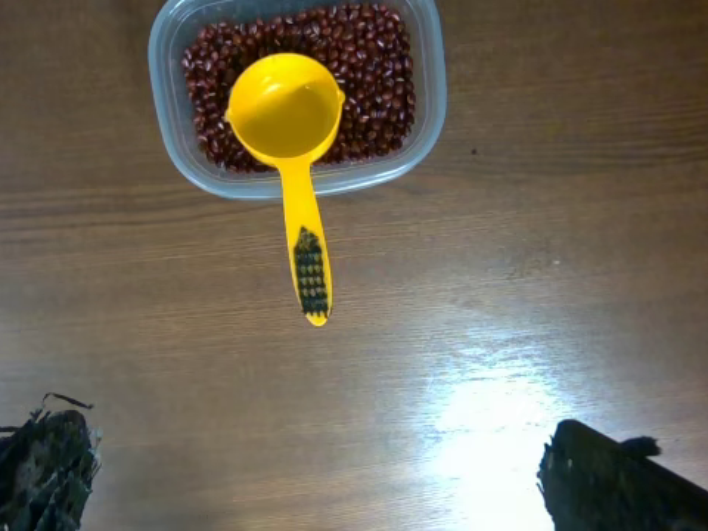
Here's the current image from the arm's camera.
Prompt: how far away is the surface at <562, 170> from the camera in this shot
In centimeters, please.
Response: ~35.5 cm

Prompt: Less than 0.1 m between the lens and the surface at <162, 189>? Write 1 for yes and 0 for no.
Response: 0

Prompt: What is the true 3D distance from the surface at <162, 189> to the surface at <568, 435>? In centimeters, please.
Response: ~31.5 cm

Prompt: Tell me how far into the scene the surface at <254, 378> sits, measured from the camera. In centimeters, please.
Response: ~37.3 cm

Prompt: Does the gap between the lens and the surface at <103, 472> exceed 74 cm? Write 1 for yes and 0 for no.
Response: 0

